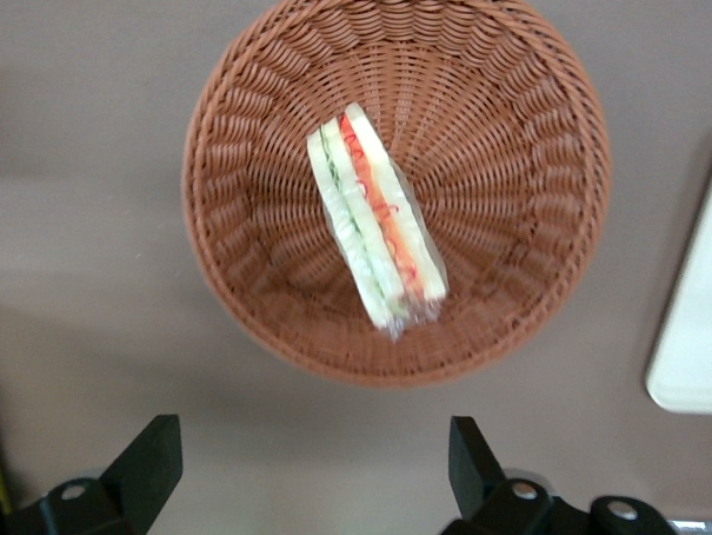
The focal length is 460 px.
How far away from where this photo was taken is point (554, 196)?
33.2 centimetres

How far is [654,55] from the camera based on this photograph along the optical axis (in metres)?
0.327

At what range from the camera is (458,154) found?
337 mm

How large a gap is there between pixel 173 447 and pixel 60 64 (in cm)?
32.4

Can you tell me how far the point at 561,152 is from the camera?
1.030 ft

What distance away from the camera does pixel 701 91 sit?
0.335 metres

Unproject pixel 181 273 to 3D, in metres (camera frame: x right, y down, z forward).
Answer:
(-0.151, 0.006, 0.394)

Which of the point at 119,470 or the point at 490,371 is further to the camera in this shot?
the point at 490,371

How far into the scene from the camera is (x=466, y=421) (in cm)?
13.9

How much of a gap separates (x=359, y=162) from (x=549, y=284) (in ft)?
0.547

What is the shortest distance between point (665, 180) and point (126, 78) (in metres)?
0.420

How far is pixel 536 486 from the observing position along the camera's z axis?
4.07 inches

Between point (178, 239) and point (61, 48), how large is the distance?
159 millimetres

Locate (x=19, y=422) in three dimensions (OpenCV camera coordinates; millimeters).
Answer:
(-342, 157, 456)

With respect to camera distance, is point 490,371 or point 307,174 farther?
point 490,371

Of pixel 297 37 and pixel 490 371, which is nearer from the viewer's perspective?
pixel 297 37

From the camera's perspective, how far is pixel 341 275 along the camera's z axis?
0.377 meters
